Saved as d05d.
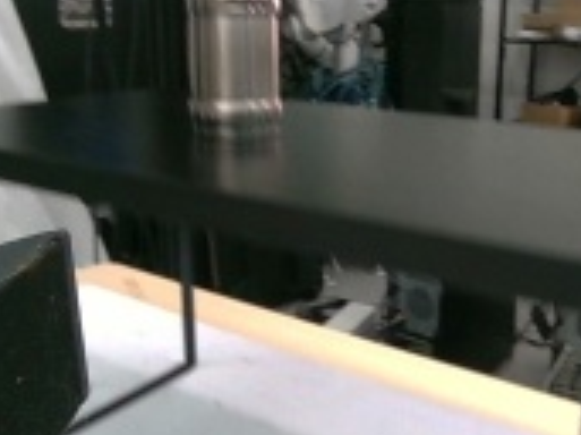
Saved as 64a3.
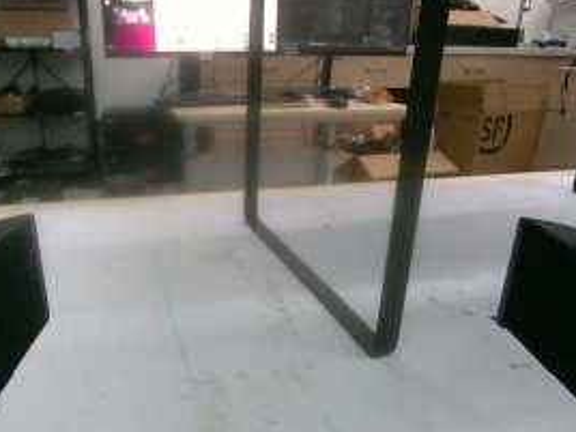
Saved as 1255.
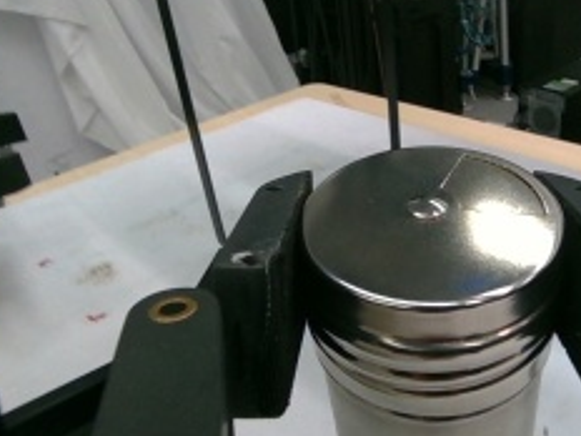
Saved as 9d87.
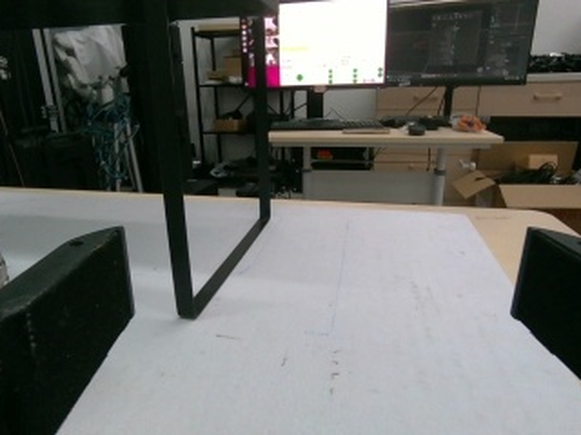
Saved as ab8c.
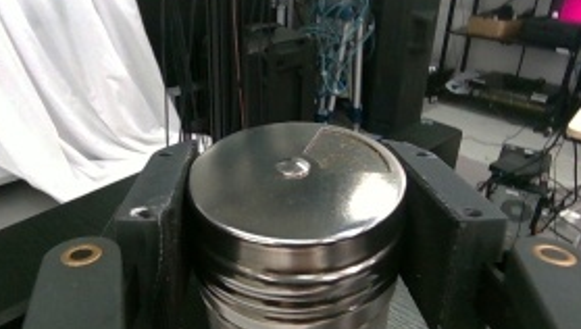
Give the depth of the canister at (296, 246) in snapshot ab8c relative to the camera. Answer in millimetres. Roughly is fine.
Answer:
69 millimetres.
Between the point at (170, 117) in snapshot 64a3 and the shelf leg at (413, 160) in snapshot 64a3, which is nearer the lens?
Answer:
The shelf leg at (413, 160) in snapshot 64a3.
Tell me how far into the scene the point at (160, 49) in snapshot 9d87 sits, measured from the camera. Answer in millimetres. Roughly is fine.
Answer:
194 millimetres.
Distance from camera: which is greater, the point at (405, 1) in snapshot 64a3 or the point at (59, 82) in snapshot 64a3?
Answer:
The point at (59, 82) in snapshot 64a3.
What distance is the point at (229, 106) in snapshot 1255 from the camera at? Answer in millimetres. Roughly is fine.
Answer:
2018 millimetres.
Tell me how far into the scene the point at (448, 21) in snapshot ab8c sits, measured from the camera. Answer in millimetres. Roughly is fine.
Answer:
2951 millimetres.
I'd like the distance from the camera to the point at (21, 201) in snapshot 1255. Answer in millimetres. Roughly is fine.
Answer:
557 millimetres.
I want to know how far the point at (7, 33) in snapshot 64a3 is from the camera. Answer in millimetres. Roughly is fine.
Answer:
2489 millimetres.
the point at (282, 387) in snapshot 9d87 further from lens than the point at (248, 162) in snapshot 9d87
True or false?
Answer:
False.
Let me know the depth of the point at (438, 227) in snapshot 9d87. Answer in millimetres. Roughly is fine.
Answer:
397 millimetres.
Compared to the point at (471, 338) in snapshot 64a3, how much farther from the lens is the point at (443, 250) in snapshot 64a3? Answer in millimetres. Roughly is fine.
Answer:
108 millimetres.
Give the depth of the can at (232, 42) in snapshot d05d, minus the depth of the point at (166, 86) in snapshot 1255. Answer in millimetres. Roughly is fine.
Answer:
-1568 millimetres.
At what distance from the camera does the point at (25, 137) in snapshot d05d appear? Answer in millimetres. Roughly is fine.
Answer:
346 millimetres.
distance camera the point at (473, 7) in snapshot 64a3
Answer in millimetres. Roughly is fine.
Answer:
2711 millimetres.
